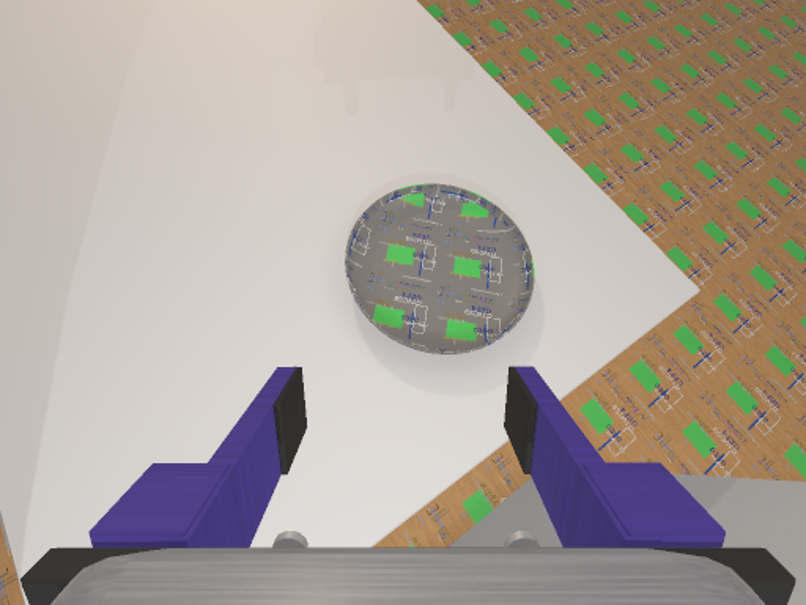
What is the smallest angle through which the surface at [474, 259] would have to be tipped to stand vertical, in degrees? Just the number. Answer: 90
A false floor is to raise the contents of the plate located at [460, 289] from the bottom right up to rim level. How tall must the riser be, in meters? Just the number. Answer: 0.027
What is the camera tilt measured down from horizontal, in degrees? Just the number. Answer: 67
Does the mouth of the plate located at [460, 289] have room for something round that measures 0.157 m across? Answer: Yep
